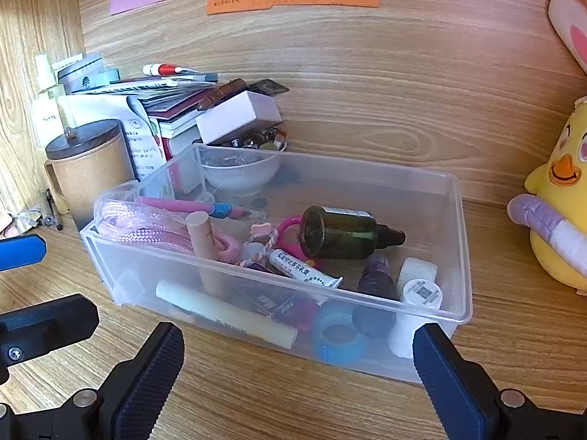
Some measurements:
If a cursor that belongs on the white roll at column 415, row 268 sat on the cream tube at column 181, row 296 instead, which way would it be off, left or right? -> left
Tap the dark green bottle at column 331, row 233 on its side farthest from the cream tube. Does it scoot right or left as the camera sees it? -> left
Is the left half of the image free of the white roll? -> yes
